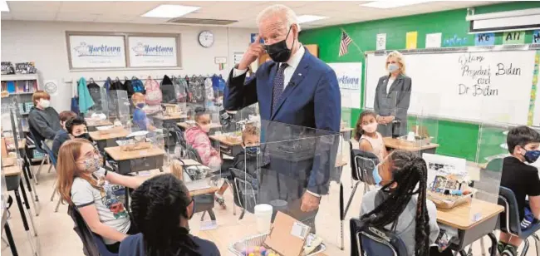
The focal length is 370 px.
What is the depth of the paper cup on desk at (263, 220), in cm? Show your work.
Opposite edges: (263, 203), (263, 233)
Actual size: about 14.8 cm
Size in pixels = 233 - 203 = 30 px
Distance from the camera = focal length * actual size / size in pixels = 370 * 14.8 / 30 = 182.5 cm
